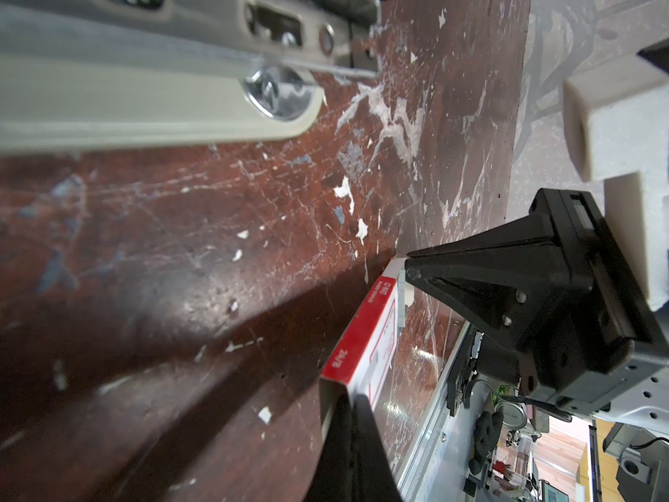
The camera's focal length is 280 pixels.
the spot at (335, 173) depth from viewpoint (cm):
11.5
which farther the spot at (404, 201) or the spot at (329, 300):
spot at (404, 201)
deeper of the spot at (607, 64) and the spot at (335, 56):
spot at (607, 64)
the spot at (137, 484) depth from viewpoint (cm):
7.4
